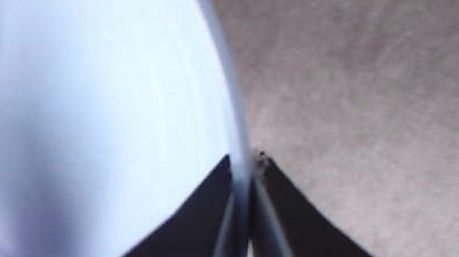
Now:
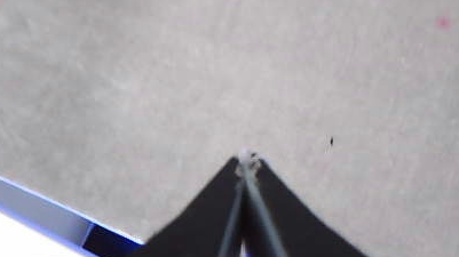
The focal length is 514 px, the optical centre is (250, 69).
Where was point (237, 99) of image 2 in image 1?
[380, 157]
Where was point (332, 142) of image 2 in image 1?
out of view
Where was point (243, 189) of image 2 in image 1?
on the gripper
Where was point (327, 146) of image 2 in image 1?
out of view
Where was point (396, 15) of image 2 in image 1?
out of view
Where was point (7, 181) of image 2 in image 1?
hidden
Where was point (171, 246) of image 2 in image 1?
on the gripper
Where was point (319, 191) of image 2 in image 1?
out of view
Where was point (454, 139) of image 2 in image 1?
out of view
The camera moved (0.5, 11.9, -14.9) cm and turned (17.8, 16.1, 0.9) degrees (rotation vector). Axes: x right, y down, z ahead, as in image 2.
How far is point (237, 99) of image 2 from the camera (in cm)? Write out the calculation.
In image 1: (380, 157)
Lens distortion: small
With the camera's turn undone = (380, 157) rotated by (-17.8, -16.1, -0.9) degrees = (240, 330)
Parallax in y = 330 − 99 = 231 px
Pixels from centre = 330 − 69 = 261 px
Depth = (focal length × move down − pixels from centre × move ahead) / parallax = (514 × 11.9 − 261 × (-14.9)) / 231 = (6116.6 − (-3888.9)) / 231 = 10005.5 / 231 = 43.3 cm
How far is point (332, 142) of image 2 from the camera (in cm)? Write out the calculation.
In image 1: out of view, so can't triangulate
Depth ≈ 41.1 cm
